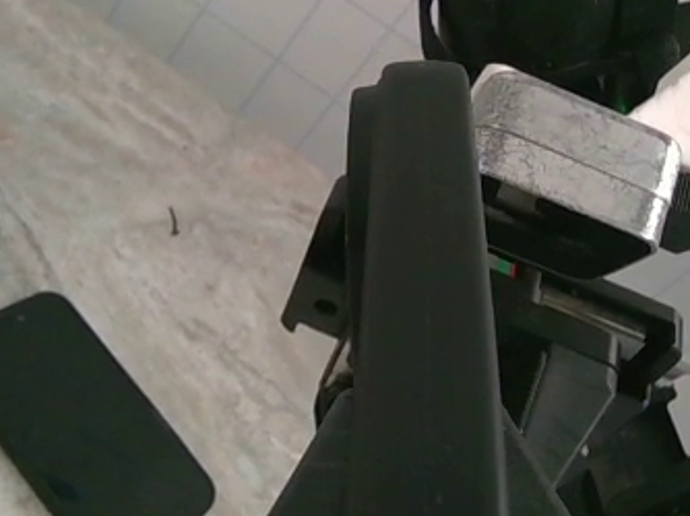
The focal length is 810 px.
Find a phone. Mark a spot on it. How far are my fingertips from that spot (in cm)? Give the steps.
Where the fingertips would meet: at (416, 431), depth ≈ 9.6 cm
Phone: at (65, 411), depth ≈ 40.7 cm
Ahead = object depth - fingertip depth = 40.7 - 9.6 = 31.1 cm
Right of the fingertips ≈ -17.3 cm
Down from the fingertips ≈ 9.8 cm
Total distance = sqrt(ahead^2 + right^2 + down^2) = sqrt(31.1^2 + (-17.3)^2 + 9.8^2) = 36.9 cm
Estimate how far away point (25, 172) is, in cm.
50.9
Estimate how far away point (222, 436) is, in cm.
46.3
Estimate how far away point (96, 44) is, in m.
0.639
